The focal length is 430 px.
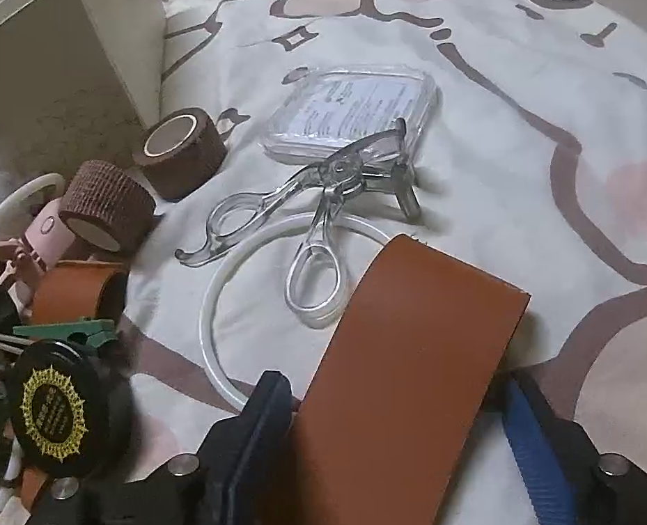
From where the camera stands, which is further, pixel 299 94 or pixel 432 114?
pixel 299 94

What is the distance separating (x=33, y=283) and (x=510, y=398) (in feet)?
0.662

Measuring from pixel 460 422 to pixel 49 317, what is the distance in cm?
15.9

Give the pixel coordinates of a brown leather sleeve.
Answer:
(402, 419)

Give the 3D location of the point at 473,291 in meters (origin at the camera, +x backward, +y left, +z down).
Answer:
(-0.108, -0.039, 0.008)

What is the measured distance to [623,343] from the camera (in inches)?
4.12

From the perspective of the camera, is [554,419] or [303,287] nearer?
[554,419]

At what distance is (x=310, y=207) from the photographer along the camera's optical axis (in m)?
0.167

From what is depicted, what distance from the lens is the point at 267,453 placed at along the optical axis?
9.5 cm

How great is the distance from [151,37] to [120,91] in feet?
0.404

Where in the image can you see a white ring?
(214,322)

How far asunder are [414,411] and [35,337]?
5.63 inches

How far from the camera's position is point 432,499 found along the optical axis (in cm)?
9.1

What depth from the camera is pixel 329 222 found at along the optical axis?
16.0cm

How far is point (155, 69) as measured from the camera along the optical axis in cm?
27.2

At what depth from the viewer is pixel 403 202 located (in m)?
0.156

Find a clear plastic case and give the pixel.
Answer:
[354, 113]

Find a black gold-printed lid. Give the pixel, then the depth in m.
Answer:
[58,412], 0.115 m

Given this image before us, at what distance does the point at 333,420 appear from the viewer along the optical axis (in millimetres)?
105

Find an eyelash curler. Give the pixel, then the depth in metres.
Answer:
[344,169], 0.161 metres

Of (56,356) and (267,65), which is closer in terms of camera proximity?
(56,356)

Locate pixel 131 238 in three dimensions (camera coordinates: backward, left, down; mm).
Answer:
(-167, 81, -10)
